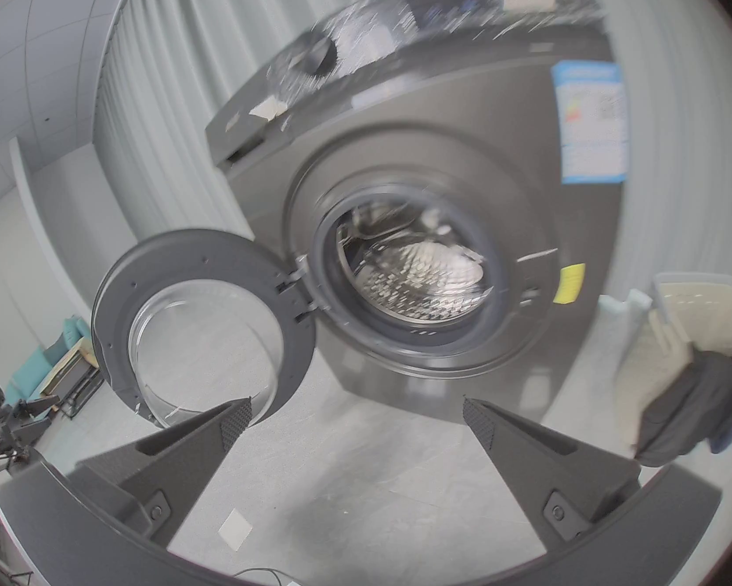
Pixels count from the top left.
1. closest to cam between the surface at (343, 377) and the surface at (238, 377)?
surface at (343, 377)
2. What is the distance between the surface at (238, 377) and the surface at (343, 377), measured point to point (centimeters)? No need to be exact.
65
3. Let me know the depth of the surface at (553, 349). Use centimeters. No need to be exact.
28
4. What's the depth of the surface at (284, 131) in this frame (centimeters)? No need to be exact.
26
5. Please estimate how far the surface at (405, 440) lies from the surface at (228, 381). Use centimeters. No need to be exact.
89
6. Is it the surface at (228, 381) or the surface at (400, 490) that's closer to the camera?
surface at (400, 490)
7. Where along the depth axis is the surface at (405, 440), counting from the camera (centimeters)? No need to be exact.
58
